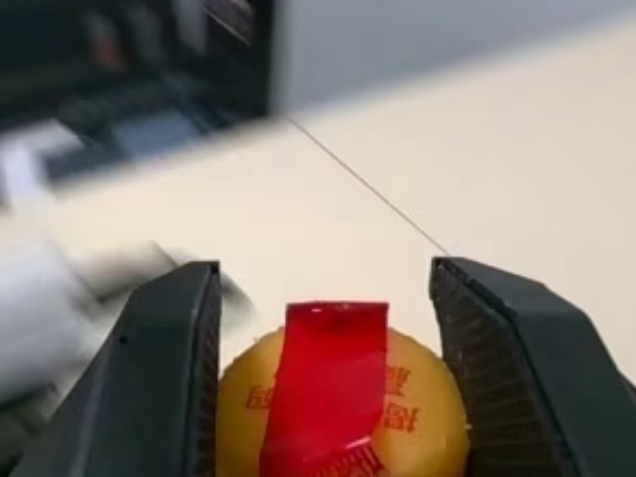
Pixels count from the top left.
- For point (427, 240) and point (399, 377), how much farther from the camera is the first (centimetres)? Number only.
= 48.3
- How much distance lies between point (427, 240) and the yellowish cap near (345, 471), point to point (centimetres)? Number only.
= 49.4
- Give me the range from the camera to the yellowish cap near (345, 471). (in centimetres) Number only.
= 8.0
- Report the depth value at point (547, 349). (in centimetres) Number only.
= 7.8
